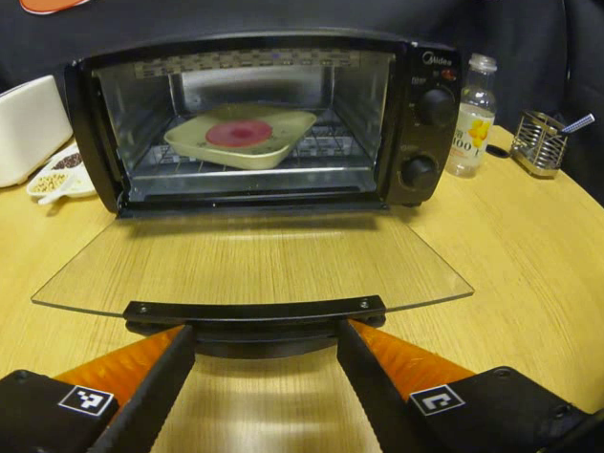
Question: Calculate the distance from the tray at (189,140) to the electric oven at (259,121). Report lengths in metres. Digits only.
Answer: 0.094

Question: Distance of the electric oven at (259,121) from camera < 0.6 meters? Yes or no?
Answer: Yes

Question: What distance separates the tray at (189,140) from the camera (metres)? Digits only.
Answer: 0.315

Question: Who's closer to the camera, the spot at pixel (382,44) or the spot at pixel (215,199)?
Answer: spot at pixel (382,44)

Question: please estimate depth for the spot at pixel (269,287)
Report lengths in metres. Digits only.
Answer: 0.249

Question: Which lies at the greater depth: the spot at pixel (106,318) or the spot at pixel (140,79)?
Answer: spot at pixel (140,79)

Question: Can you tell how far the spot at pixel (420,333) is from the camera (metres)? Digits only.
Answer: 0.214

